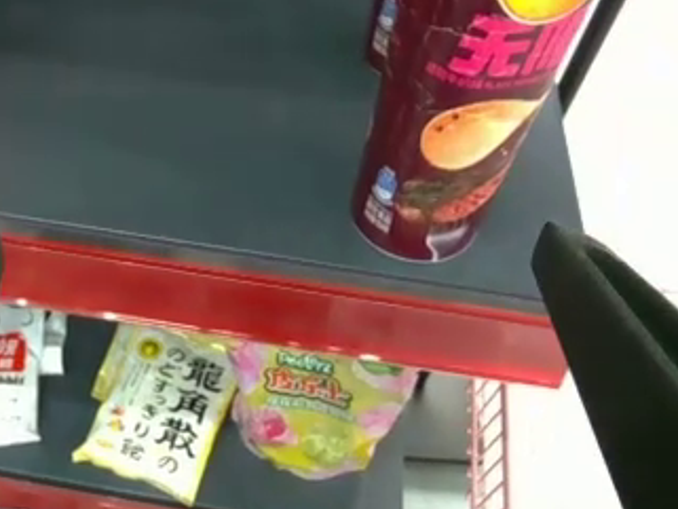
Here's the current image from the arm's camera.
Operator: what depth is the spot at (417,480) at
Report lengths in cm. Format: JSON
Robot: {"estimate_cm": 125.8}
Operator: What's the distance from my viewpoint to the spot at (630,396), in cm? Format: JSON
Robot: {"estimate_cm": 10.1}
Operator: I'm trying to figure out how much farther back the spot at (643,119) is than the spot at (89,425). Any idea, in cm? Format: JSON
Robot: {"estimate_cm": 15.8}
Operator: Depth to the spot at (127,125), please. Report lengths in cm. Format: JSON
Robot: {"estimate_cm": 39.5}
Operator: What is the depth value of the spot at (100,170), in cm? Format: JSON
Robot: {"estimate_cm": 36.8}
